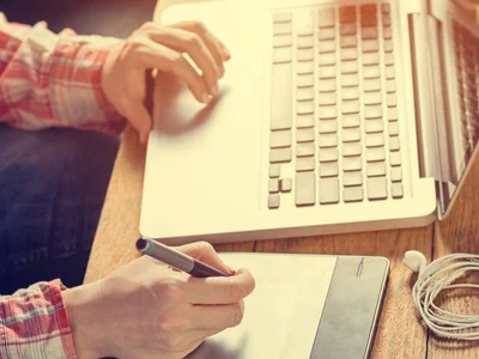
Input: What's the stylus pen's width? Report lengths in cm.
Output: 1.2 centimeters
Input: Tell me the distance from the camera to the shirt cuff at (35, 334). Report lengths in cm.
Output: 98.1 centimeters
Input: For the keyboard key at (282, 96) and the stylus pen, which is farther from the camera?
Output: the keyboard key
